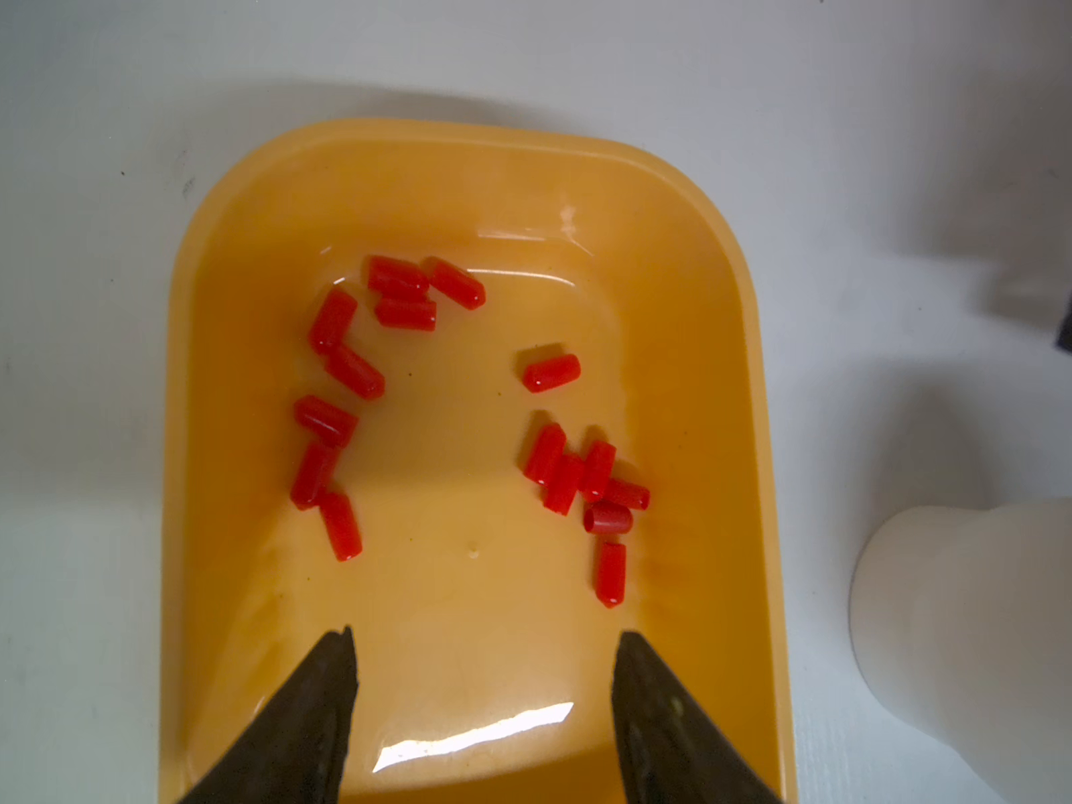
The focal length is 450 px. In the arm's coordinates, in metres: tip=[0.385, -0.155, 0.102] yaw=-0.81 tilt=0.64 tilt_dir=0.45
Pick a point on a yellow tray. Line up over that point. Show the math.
Yellow tray: at (599, 246)
Spot straight below the gripper: (435, 567)
Error right in the image ≈ 0.059 m
Error up in the image ≈ 0.117 m
Image right, in the arm's axes = (cos(yaw), sin(yaw)) = (cos(-0.81), sin(-0.81)) = (0.689, -0.724)
Image up, in the arm's axes = (-sin(yaw), cos(yaw)) = (0.724, 0.689)
Move = error right × image right + error up × image up = 0.059 × (0.689, -0.724) + 0.117 × (0.724, 0.689) = (0.125, 0.038) m
Goal = tip + move = (0.385, -0.155) + (0.125, 0.038) = (0.510, -0.117) m
Distance to move = √(0.125² + 0.038²) = 0.131 m
Already lined up (within 0.02 m)? 0.131 ≥ 0.02, so no
